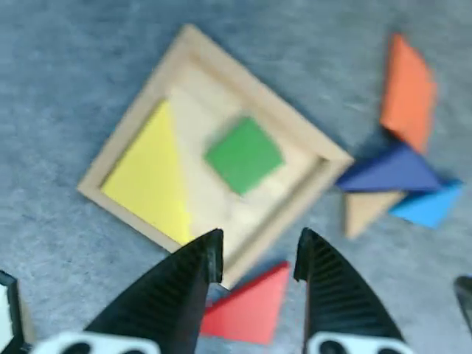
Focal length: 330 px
Image question: is the green square up or down from the square wooden tray near x=209, y=88?
Answer: down
To reach the yellow triangle near x=144, y=184, does the blue triangle near x=425, y=209 need to go left or right, judging by the image?
Answer: left
Compared to the green square, does the yellow triangle near x=144, y=184 lie to the left or the right in this wrist-camera image?
Answer: left
Is the green square less broad than 0.052 m? Answer yes or no.
Answer: Yes.
To reach the green square in this image, which way should the blue triangle near x=425, y=209 go vertically?
Answer: up
Compared to the square wooden tray near x=209, y=88, is the yellow triangle near x=144, y=184 down or up on screen?
Answer: down
